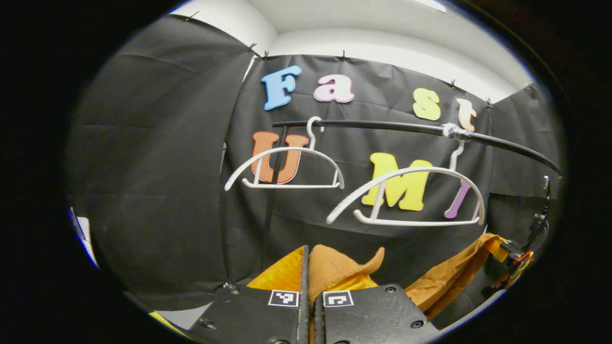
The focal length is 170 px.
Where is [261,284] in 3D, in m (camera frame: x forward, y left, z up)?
(0.077, 0.029, -0.078)

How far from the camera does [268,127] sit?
938 mm

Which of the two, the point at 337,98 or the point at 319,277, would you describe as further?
the point at 337,98

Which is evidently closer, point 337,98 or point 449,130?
point 449,130

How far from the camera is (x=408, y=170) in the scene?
0.614ft

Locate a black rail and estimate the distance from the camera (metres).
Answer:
(387,126), 0.273 metres

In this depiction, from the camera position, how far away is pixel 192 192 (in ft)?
2.41

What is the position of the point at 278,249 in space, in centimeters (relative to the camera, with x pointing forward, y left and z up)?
(86.4, 16.8, -51.8)

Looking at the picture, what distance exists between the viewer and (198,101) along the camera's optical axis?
70.4cm

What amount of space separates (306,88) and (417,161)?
77.8cm

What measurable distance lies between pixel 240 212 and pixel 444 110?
4.529 ft

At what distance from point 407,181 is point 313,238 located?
585 mm

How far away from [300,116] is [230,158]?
19.95 inches

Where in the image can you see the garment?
(341, 267)

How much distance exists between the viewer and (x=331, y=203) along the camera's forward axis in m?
0.80

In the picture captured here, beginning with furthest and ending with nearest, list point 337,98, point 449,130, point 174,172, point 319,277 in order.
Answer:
point 337,98, point 174,172, point 449,130, point 319,277

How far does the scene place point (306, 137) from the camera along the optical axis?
86.2 centimetres

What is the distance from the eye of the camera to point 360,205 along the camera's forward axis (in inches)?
29.90

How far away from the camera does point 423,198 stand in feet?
2.22
